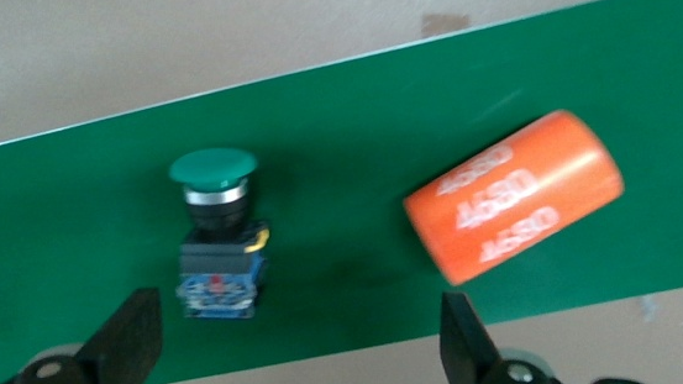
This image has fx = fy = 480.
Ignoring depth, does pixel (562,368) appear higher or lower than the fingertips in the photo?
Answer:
Lower
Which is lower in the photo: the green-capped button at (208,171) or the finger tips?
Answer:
The finger tips
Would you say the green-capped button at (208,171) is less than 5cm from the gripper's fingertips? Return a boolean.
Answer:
False
